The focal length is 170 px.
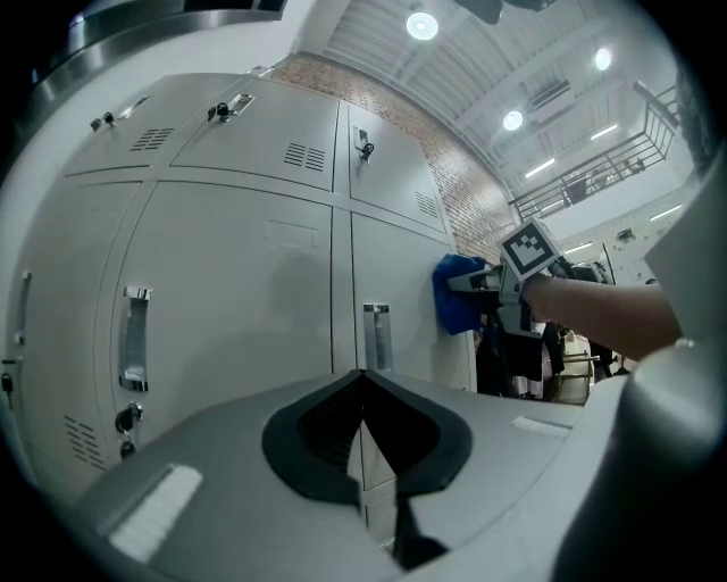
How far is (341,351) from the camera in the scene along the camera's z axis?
201mm

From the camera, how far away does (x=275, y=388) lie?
0.511 feet

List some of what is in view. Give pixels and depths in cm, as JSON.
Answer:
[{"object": "blue cloth", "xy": [459, 299], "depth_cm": 28.9}]

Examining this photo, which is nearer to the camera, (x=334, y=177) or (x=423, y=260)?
(x=334, y=177)

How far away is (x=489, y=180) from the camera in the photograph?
309.9cm

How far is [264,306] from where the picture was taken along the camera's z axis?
17.2 centimetres

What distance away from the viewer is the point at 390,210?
0.309 meters

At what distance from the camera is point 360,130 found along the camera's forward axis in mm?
351

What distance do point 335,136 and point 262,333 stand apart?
0.405 metres

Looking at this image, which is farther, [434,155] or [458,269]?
[434,155]

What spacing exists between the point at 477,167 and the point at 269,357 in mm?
4682

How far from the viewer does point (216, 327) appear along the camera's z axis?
0.143 metres

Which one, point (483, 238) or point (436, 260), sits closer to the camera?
point (436, 260)

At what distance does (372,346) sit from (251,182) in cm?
28.4

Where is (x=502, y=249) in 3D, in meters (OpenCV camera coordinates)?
(0.189, -0.054, 0.195)

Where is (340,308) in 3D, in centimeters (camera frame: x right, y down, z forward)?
(-3.0, 2.5, 21.4)

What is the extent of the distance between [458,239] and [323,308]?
175.1cm

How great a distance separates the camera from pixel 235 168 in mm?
184
